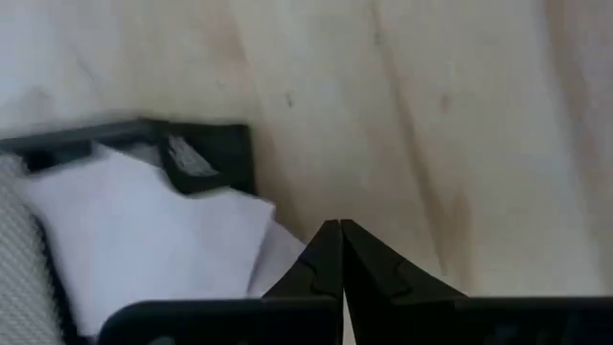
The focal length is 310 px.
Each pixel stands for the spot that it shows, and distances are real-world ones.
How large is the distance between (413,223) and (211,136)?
7.9 cm

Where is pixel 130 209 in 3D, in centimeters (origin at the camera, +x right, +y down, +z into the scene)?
(-6.3, 1.2, 10.8)

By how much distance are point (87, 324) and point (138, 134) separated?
0.249 ft

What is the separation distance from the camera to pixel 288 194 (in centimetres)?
12.2

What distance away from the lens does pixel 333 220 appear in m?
0.10

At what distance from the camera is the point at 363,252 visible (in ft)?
0.26

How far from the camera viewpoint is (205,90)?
11.3 centimetres

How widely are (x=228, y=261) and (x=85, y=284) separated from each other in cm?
5.7

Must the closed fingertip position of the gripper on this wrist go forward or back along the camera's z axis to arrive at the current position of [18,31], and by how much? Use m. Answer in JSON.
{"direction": "forward", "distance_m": 0.022}

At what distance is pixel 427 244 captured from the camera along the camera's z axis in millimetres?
113

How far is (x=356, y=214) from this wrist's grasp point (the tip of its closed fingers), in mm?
12

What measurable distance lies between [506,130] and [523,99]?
0.01 metres

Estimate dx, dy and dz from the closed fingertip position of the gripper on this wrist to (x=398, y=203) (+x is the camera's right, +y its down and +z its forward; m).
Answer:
(0.023, -0.009, 0.005)

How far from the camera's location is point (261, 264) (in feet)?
0.35

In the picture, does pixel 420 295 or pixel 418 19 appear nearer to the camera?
pixel 420 295

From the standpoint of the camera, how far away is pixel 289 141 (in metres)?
0.11

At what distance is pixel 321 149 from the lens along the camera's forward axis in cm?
11.4

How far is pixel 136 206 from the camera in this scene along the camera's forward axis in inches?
4.25

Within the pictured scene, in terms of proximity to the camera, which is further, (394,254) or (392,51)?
(392,51)

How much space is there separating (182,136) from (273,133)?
3.1 centimetres

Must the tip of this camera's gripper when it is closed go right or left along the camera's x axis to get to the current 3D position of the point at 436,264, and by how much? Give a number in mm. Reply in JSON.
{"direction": "right", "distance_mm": 36}

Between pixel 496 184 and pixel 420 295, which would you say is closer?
pixel 420 295

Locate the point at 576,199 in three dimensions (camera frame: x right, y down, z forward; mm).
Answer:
(88, 8, 101)

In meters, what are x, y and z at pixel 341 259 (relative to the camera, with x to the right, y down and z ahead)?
(0.008, 0.021, 0.077)

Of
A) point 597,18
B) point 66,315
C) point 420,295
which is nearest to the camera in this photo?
point 420,295

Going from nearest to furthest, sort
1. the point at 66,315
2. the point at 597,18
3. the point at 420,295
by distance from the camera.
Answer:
the point at 420,295 → the point at 597,18 → the point at 66,315

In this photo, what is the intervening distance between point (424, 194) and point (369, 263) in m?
0.05
